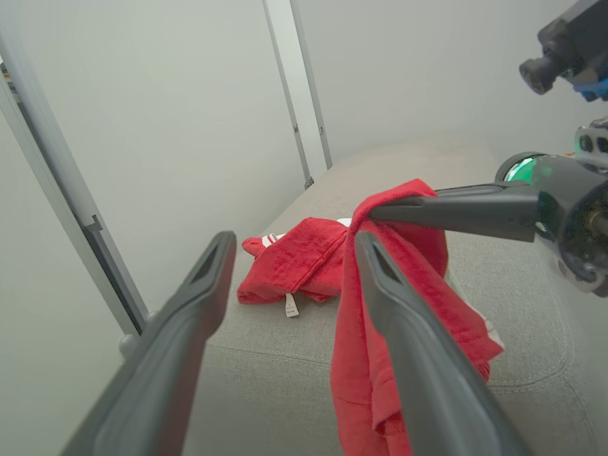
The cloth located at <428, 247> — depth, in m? 0.188
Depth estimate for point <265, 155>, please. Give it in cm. 123.1
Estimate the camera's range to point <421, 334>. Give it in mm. 66
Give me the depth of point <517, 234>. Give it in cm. 15.1
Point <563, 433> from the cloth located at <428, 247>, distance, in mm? 243
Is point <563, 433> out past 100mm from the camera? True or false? True.
